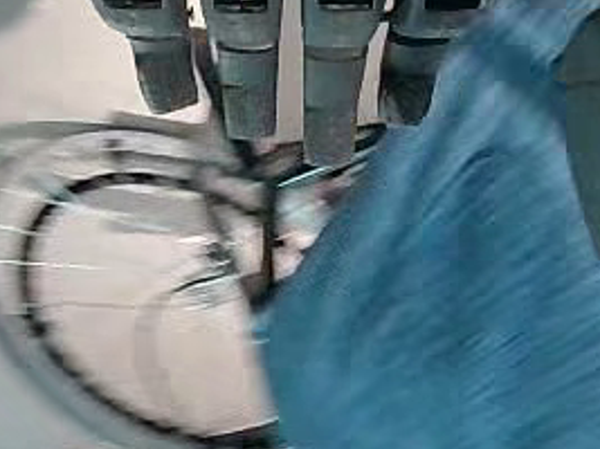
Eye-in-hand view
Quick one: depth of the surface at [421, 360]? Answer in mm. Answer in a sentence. The z-distance from the camera to the surface at [421, 360] is 460 mm.
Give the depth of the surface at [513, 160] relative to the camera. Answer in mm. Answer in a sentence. The surface at [513, 160] lies at roughly 423 mm from the camera.
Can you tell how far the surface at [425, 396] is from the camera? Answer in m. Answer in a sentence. Measured from the camera, the surface at [425, 396] is 0.452 m away.
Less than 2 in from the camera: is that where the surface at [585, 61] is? no
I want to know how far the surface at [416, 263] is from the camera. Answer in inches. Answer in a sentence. The range from the camera to the surface at [416, 263] is 18.6 in.
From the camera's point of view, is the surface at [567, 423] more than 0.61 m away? no
